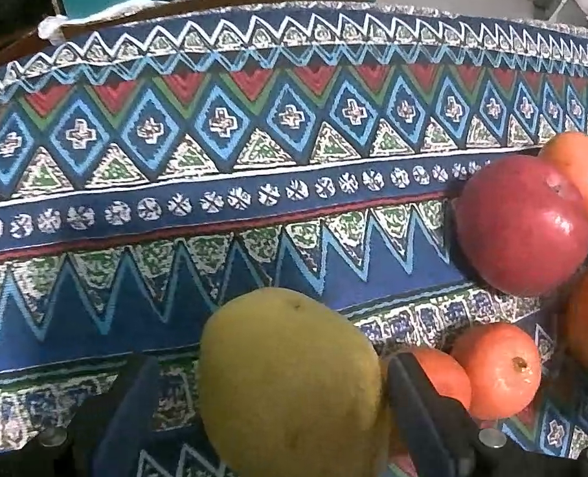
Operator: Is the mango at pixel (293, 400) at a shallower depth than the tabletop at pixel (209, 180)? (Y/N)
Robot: Y
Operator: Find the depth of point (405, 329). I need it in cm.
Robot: 18.0 centimetres
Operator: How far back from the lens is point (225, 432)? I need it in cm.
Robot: 10.9 centimetres
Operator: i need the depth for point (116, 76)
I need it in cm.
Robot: 17.6 centimetres
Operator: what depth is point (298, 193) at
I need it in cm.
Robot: 19.2 centimetres
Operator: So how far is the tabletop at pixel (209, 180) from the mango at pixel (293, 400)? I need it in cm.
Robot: 11.3 centimetres
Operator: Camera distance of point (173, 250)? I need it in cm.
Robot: 16.3 centimetres
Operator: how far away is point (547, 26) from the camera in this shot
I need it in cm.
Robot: 25.7 centimetres
